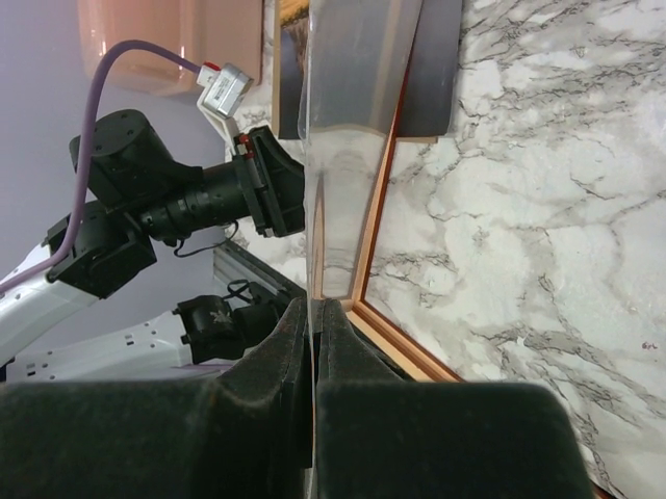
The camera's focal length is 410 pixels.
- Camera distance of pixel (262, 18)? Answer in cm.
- 57.7 cm.
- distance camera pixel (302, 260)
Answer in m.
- 0.565 m.
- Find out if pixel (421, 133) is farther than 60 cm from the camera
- No.
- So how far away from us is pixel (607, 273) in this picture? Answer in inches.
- 10.0 in.
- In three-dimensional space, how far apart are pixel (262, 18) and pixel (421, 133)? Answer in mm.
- 364 mm.
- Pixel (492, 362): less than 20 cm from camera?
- No.
